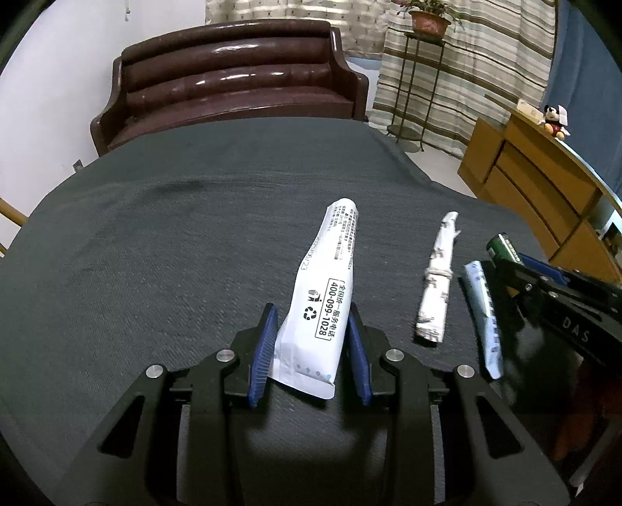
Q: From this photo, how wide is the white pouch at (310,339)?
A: approximately 27 millimetres
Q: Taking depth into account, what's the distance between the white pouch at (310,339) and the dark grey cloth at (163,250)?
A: approximately 142 millimetres
